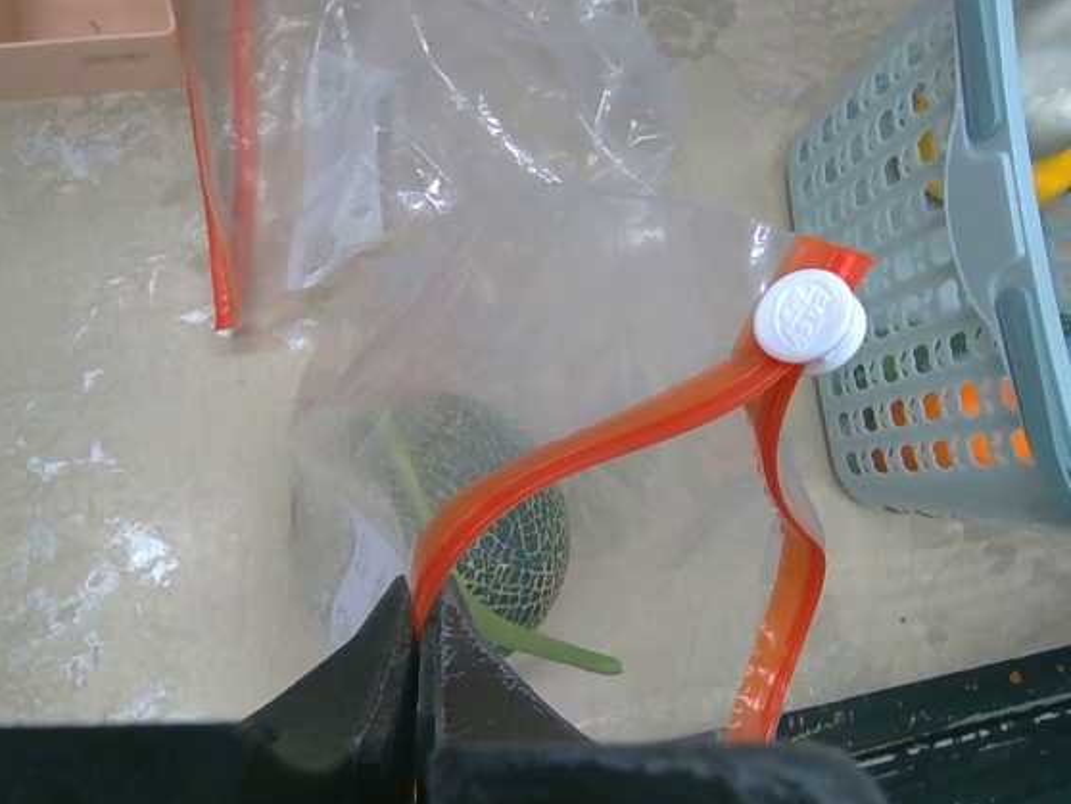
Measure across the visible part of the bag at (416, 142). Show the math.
Physical span ≈ 26.5 cm
Opposite edges: (201, 167), (670, 113)
Span in pixels = √((670 - 201)² + (167 - 113)²) = 472 px
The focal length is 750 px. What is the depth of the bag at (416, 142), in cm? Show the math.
Distance = focal length · physical span / span in pixels = 750 · 26.5 / 472 = 42.1 cm
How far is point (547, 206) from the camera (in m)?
0.416
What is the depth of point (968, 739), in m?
0.427
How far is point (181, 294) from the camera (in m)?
0.382
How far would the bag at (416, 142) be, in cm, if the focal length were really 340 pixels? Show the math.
Distance = focal length · physical span / span in pixels = 340 · 26.5 / 472 = 19.1 cm
